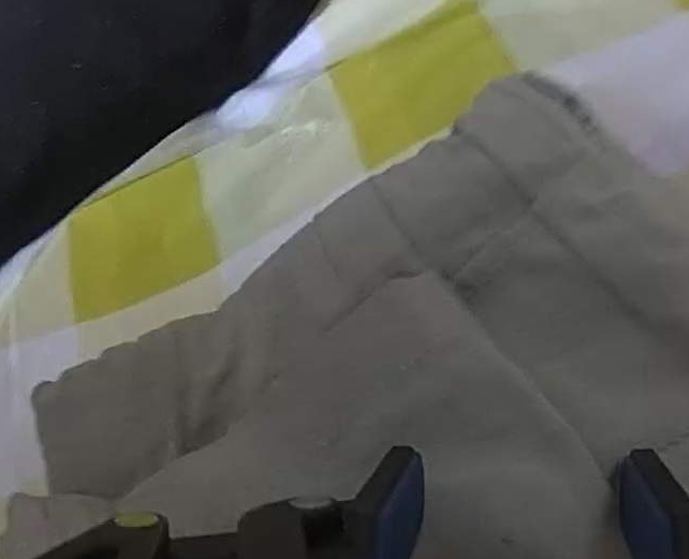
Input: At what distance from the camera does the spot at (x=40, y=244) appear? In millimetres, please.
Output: About 312 millimeters
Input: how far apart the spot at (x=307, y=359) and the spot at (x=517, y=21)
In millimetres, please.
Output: About 139 millimeters
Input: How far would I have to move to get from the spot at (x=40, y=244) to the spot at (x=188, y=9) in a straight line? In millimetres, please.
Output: About 111 millimeters
